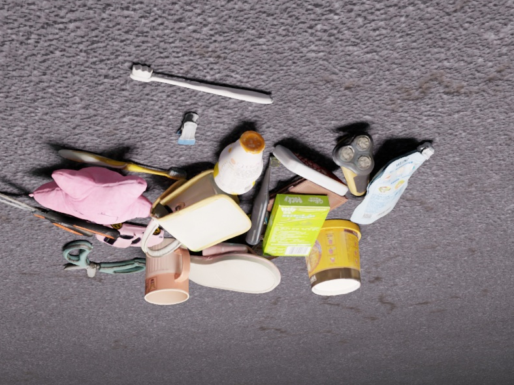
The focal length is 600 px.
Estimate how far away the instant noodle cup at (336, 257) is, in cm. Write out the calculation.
Edges: (333, 219), (333, 295)
Real size across the view ~ 14.5 cm
Size in the image = 295 - 219 = 76 px
Depth = focal length * real size / size in the image = 600 * 14.5 / 76 = 114.5 cm
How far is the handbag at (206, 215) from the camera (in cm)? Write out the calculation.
Edges: (149, 225), (225, 193)
Real size across the view ~ 13.1 cm
Size in the image = sqrt((225 - 149)**2 + (225 - 193)**2) = 82 px
Depth = focal length * real size / size in the image = 600 * 13.1 / 82 = 95.9 cm
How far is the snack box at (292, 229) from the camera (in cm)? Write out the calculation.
Edges: (263, 254), (327, 197)
Real size across the view ~ 14.5 cm
Size in the image = sqrt((327 - 263)**2 + (254 - 197)**2) = 86 px
Depth = focal length * real size / size in the image = 600 * 14.5 / 86 = 101.2 cm
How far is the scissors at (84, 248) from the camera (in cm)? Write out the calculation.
Edges: (62, 247), (143, 270)
Real size across the view ~ 16.6 cm
Size in the image = sqrt((143 - 62)**2 + (270 - 247)**2) = 84 px
Depth = focal length * real size / size in the image = 600 * 16.6 / 84 = 118.6 cm
